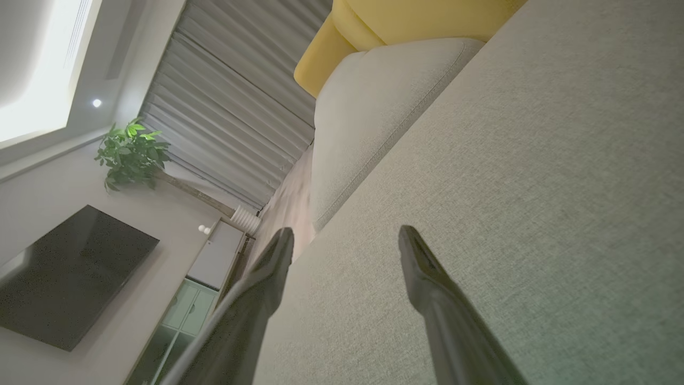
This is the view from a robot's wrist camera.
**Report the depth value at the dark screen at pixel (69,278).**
Approx. 1.96 metres.

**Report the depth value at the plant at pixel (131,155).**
Approx. 2.86 metres.

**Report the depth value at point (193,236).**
Approx. 3.06 metres.

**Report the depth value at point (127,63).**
Approx. 3.08 metres.

